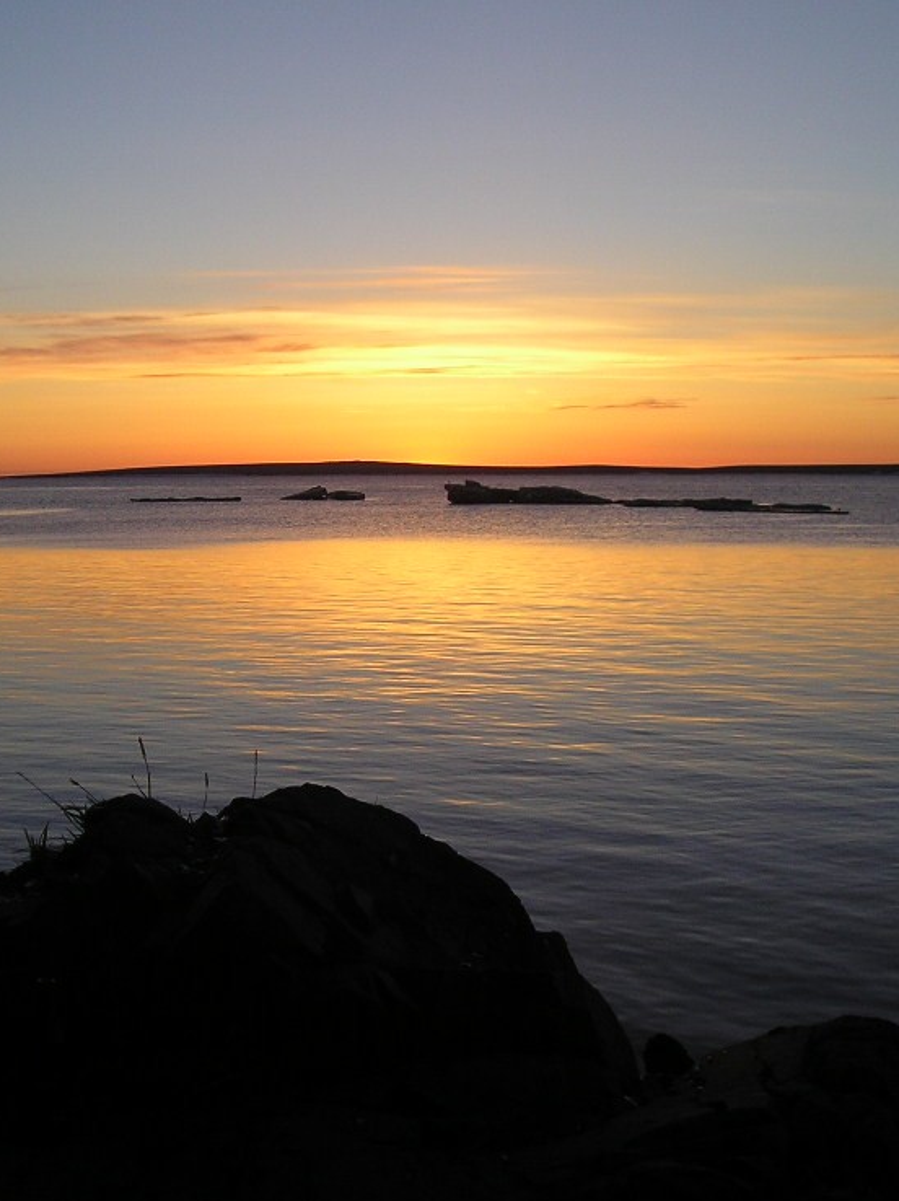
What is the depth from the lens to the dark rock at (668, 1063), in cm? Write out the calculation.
Edges: (667, 1033), (667, 1087)
Actual span across the line of sight ≈ 28.3 cm
Apparent span = 1087 - 1033 = 54 px
Focal length ≈ 1390 px
Depth = focal length * actual span / apparent span = 1390 * 28.3 / 54 = 728.5 cm
